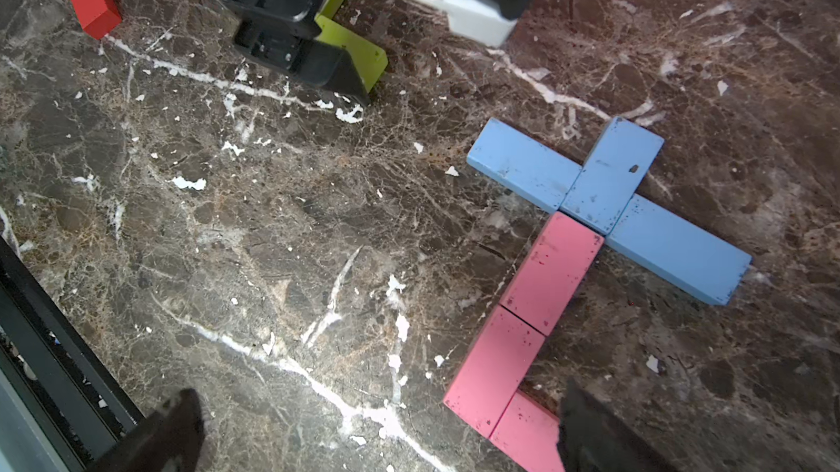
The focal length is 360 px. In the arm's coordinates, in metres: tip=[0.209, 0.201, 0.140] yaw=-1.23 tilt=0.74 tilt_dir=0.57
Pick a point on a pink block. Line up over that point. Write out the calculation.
Pink block: pixel (542, 288)
Spot straight below the gripper: (422, 347)
Error right in the picture ≈ 0.069 m
Error up in the picture ≈ 0.033 m
Picture right, in the arm's axes = (cos(yaw), sin(yaw)) = (cos(-1.23), sin(-1.23)) = (0.334, -0.942)
Picture up, in the arm's axes = (-sin(yaw), cos(yaw)) = (0.942, 0.334)
Move = error right × picture right + error up × picture up = 0.069 × (0.334, -0.942) + 0.033 × (0.942, 0.334) = (0.054, -0.054) m
Goal = tip + move = (0.209, 0.201) + (0.054, -0.054) = (0.263, 0.147) m
Length of the move = √(0.054² + (-0.054)²) = 0.076 m
Lined up already (within 0.02 m)? 0.076 ≥ 0.02, so no
